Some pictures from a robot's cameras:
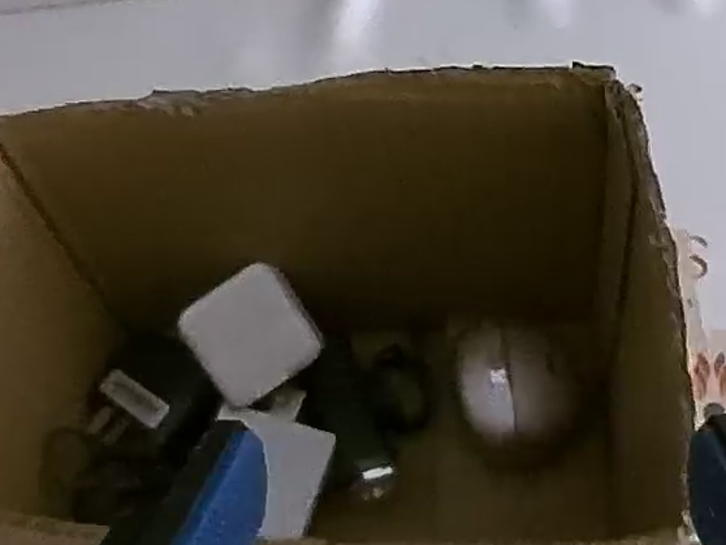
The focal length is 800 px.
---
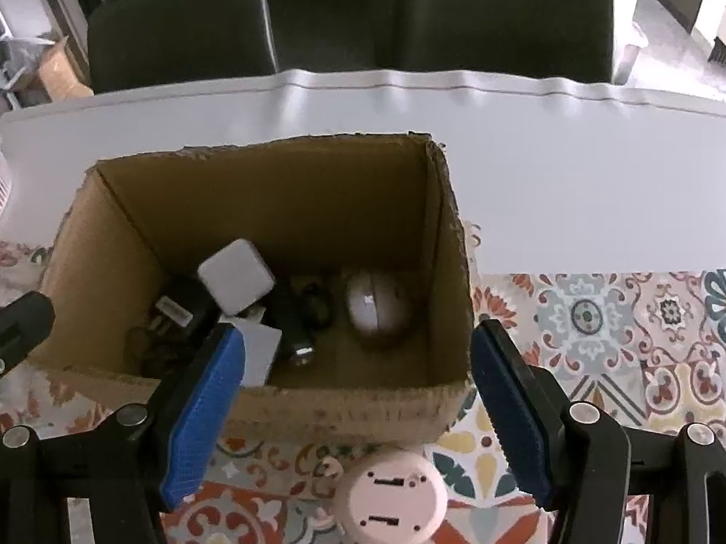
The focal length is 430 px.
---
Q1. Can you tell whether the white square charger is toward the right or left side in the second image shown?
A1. left

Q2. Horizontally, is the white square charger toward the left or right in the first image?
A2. left

